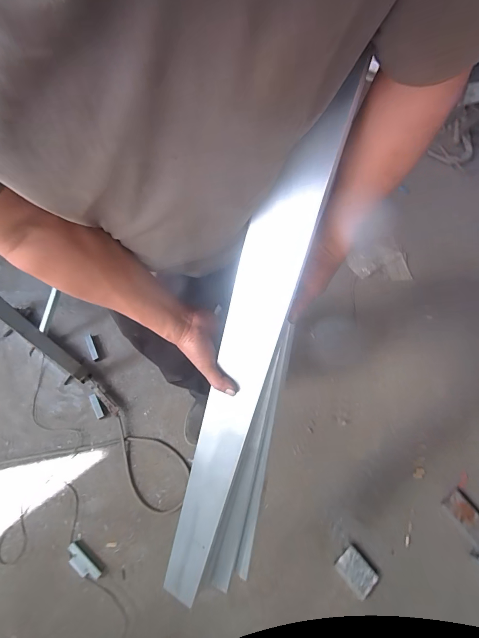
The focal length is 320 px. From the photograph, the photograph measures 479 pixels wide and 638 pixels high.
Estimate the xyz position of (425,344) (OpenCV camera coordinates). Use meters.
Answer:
(0.902, 0.124, 1.546)

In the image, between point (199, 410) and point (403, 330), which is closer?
point (199, 410)

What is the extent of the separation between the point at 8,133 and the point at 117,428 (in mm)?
1232

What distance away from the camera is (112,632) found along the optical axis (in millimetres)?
985

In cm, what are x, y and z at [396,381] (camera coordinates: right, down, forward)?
(70.8, 28.4, 143.5)

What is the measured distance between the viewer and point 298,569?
1090 millimetres

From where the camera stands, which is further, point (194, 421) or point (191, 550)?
point (194, 421)

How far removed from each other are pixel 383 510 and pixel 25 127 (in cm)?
141.9

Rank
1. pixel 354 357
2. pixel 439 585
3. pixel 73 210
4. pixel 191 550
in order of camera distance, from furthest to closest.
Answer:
pixel 354 357 > pixel 439 585 > pixel 191 550 > pixel 73 210

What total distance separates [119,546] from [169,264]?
110.9 cm

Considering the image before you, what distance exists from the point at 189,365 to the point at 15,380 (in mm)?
944

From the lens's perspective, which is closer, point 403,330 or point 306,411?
point 306,411

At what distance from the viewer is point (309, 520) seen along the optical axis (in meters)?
1.16

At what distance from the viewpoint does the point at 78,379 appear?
1.27 meters

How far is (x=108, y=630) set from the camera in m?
0.99

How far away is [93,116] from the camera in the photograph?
19.1cm

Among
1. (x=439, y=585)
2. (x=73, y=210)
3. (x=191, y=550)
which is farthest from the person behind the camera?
(x=439, y=585)

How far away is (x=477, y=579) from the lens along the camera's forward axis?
1087mm

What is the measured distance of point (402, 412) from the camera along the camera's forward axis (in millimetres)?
1358

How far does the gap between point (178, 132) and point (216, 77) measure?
0.142 ft

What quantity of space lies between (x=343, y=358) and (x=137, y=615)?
117.7cm

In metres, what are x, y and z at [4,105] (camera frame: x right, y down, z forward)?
(-0.124, -0.112, 0.168)

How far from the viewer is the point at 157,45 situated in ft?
0.55
